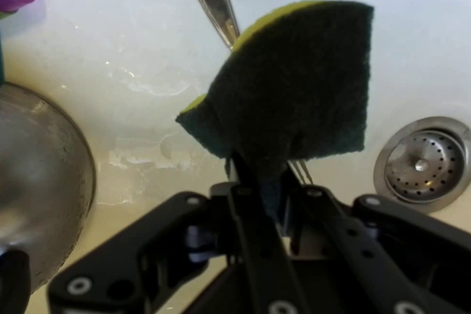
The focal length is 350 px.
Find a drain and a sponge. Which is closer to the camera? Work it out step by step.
Drain: at (426, 164), depth ≈ 37.9 cm
Sponge: at (300, 77), depth ≈ 12.4 cm
Comparison: 12.4 < 37.9
Closer: sponge
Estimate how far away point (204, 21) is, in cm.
31.3
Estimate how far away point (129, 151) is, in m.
0.352
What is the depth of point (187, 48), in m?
0.320
